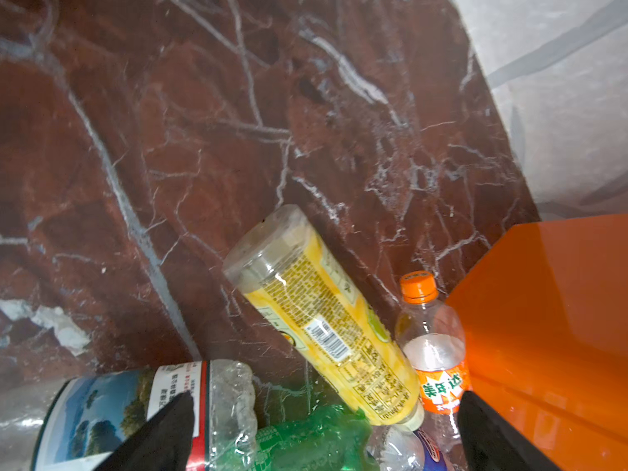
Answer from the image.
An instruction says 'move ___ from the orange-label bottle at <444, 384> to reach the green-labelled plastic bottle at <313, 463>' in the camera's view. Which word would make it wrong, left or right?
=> right
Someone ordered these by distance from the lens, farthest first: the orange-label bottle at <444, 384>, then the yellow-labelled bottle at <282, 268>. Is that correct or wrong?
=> correct
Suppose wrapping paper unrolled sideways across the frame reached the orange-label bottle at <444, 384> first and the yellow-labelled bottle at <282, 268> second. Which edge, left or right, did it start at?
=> right
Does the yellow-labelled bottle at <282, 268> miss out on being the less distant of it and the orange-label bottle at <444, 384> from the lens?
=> no
